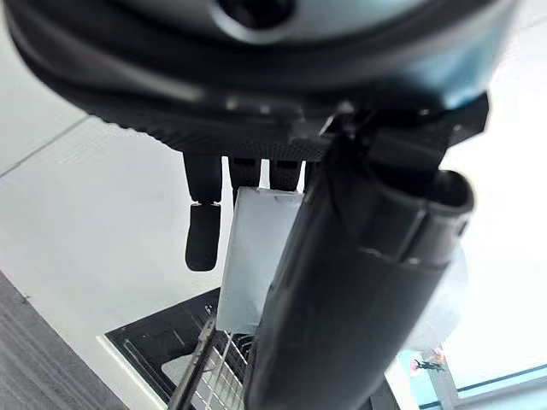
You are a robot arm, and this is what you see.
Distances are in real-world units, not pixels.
How far is the spot at pixel <208, 336> located from the spot at pixel <250, 274>?
Answer:
61.2 cm
Please give distance of the spot at pixel <59, 171> from the spot at pixel <89, 159>.
Answer:
8.5 cm
From where this photo was taken, how far away is the spot at pixel <89, 159>?
Answer:
53.5 cm
Which one is closer to the lens, the spot at pixel <250, 274> or the spot at pixel <147, 251>, in this image?
Answer:
The spot at pixel <250, 274>
Along the viewing direction, how far away is the spot at pixel <208, 336>?
Answer:
62.4 cm
Give me the depth of the spot at pixel <17, 158>.
Answer:
55.8 cm
depth from camera for the spot at pixel <205, 313>
Answer:
65.3 cm
So how far away from us is the spot at pixel <59, 171> in this picture?
Answer:
55.4 cm
